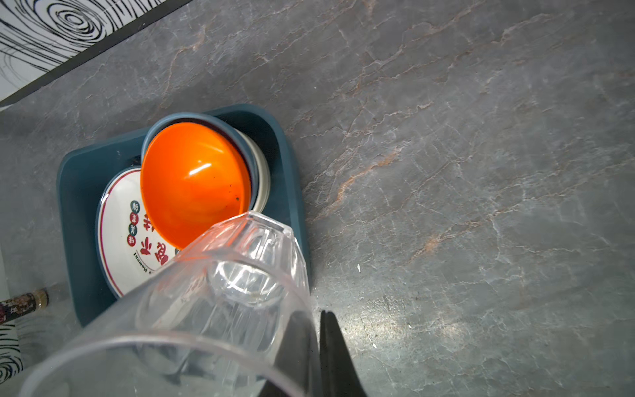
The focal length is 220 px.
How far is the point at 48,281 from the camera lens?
1.472 feet

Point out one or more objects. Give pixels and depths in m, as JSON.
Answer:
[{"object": "blue bowl", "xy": [182, 118], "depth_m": 0.201}]

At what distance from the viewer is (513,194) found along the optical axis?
22.3 cm

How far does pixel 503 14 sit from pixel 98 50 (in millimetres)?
592

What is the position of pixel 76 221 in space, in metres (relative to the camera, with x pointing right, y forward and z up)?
(-0.339, 0.323, -0.033)

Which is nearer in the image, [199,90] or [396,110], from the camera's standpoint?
[396,110]

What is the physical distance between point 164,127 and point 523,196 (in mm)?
352

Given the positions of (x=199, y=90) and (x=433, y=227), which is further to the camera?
(x=199, y=90)

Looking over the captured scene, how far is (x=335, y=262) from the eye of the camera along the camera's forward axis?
27.8 cm

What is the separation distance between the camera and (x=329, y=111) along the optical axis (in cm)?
27.1

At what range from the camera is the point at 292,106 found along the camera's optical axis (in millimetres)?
284

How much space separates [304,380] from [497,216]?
256 millimetres

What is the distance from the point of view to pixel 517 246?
22.4 centimetres

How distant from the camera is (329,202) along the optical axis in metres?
0.276

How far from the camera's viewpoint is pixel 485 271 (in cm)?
23.3

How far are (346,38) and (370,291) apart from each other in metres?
0.282

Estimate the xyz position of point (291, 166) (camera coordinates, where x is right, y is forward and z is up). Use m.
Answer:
(-0.017, 0.213, 0.027)
